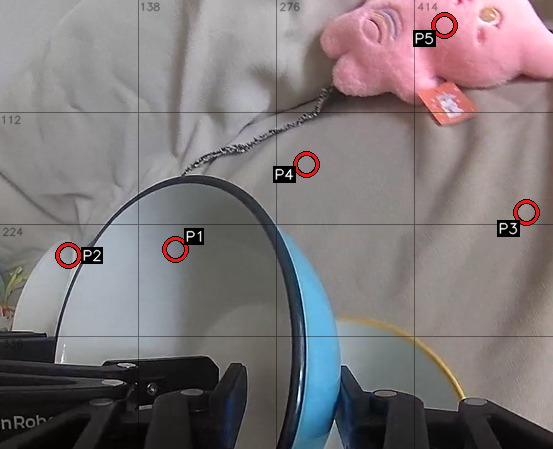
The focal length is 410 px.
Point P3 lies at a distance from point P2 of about 18.6 inches.
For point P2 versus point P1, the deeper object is point P2.
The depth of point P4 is 16.4 inches.
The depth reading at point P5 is 12.8 inches.
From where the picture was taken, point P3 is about 10.0 inches away.
